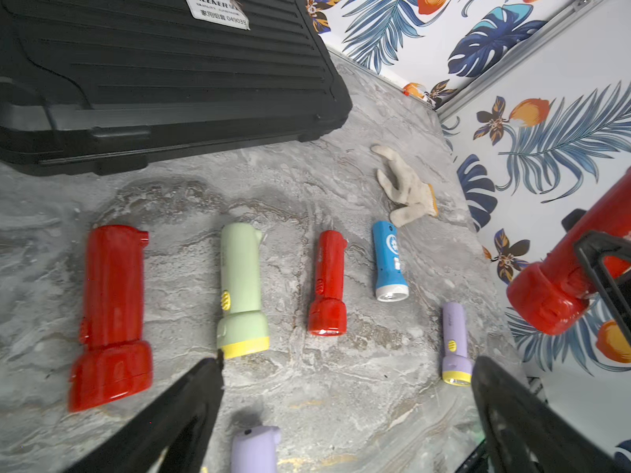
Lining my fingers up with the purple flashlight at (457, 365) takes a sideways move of 17 centimetres right.
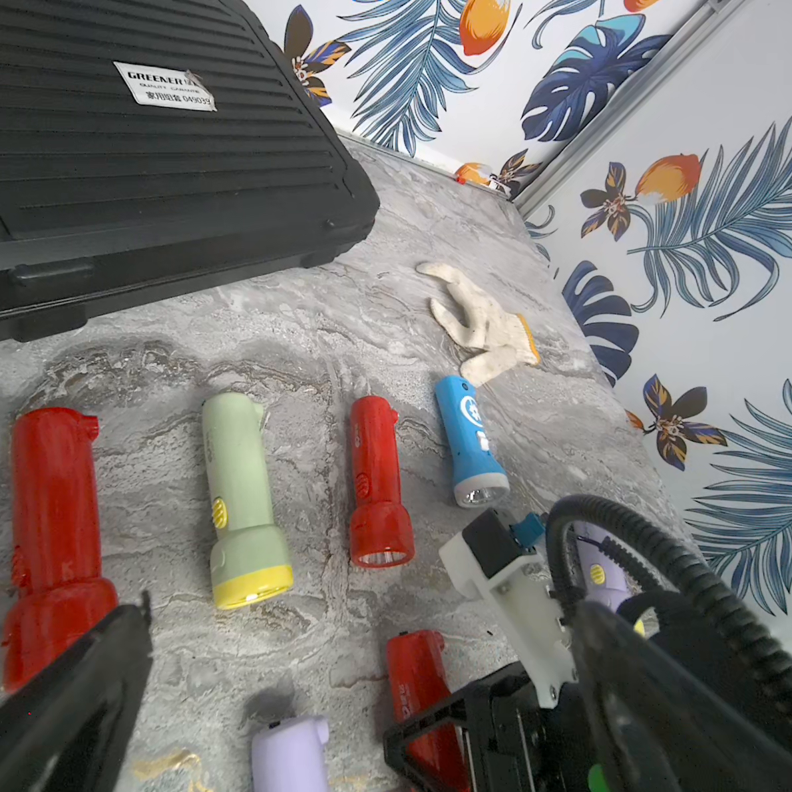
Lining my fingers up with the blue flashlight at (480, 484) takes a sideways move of 10 centimetres right.
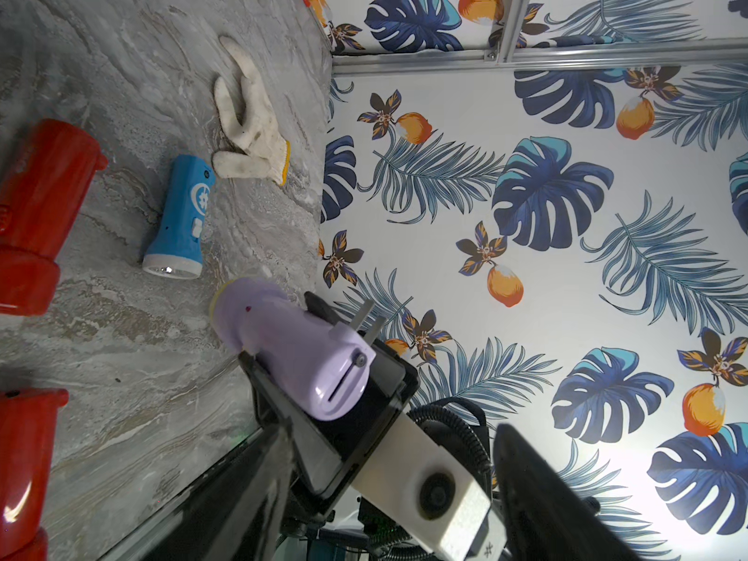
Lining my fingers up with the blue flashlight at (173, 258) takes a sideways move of 20 centimetres left.
